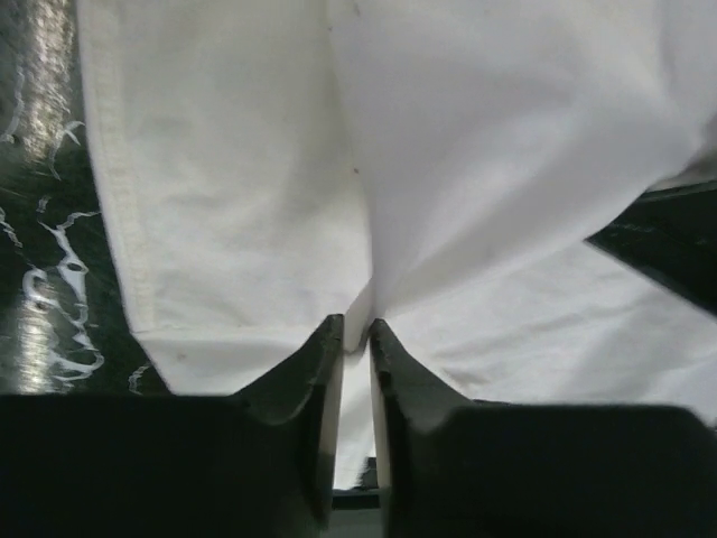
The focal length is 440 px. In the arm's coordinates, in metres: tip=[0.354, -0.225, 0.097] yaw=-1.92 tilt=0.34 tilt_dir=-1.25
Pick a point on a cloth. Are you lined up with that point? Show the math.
Cloth: pixel (407, 161)
Going straight down, the gripper lands at: (311, 212)
Offset right in the image ≈ 0.049 m
Offset up in the image ≈ 0.021 m
Image right, in the arm's axes = (cos(yaw), sin(yaw)) = (cos(-1.92), sin(-1.92)) = (-0.342, -0.940)
Image up, in the arm's axes = (-sin(yaw), cos(yaw)) = (0.940, -0.342)
Move = offset right × image right + offset up × image up = 0.049 × (-0.342, -0.940) + 0.021 × (0.940, -0.342) = (0.003, -0.053) m
New position = tip + move = (0.354, -0.225) + (0.003, -0.053) = (0.357, -0.278) m
Length of the move = √(0.003² + (-0.053)²) = 0.053 m
Lined up (within 0.02 m)? 0.053 ≥ 0.02, so no
